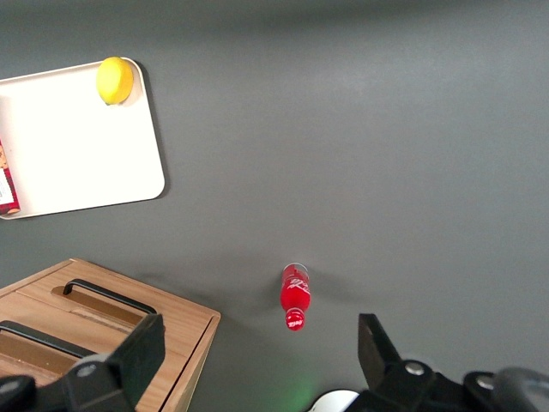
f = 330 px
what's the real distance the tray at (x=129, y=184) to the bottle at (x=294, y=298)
39.3 centimeters
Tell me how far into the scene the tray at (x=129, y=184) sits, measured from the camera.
65.4 centimeters
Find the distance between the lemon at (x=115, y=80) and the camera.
57.8 centimeters
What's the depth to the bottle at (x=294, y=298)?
54.3 centimeters
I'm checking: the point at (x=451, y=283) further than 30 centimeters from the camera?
Yes
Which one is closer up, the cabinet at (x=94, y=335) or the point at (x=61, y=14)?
The cabinet at (x=94, y=335)
